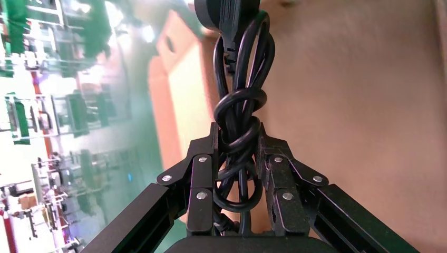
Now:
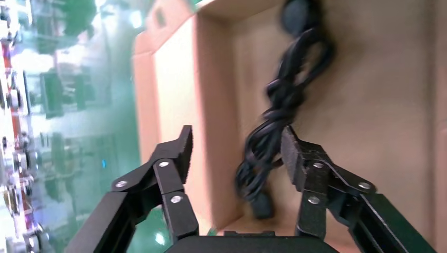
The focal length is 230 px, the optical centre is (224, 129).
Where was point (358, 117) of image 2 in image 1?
[387, 121]
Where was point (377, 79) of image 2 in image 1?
[404, 82]
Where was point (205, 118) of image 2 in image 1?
hidden
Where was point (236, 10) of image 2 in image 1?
hidden
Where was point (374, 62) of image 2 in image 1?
[399, 66]
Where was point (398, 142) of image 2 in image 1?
[434, 144]
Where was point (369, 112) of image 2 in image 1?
[398, 115]
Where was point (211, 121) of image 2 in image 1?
hidden
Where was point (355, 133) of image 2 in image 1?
[386, 137]
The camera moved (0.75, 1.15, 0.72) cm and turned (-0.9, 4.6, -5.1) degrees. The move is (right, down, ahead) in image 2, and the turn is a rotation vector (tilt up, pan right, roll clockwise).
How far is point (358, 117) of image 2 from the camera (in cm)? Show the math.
Match in image 1: (387, 121)
Lens distortion: small
Corrected for the turn = (387, 121) rotated by (0.9, -4.6, 5.1) degrees = (361, 131)
Shift in y = 131 - 117 = 14 px
Pixels from centre = 131 - 129 = 2 px
Depth = (focal length * move down - pixels from centre * move ahead) / shift = (230 * 1.15 - 2 * 0.72) / 14 = (264.5 - 1.44) / 14 = 263.06 / 14 = 18.8 cm
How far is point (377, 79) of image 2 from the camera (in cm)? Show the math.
Match in image 1: (404, 82)
Lens distortion: small
Corrected for the turn = (404, 82) rotated by (0.9, -4.6, 5.1) degrees = (380, 96)
Shift in y = 96 - 79 = 17 px
Pixels from centre = 96 - 129 = -33 px
Depth = (focal length * move down - pixels from centre * move ahead) / shift = (230 * 1.15 - (-33) * 0.72) / 17 = (264.5 - (-23.76)) / 17 = 288.26 / 17 = 17.0 cm
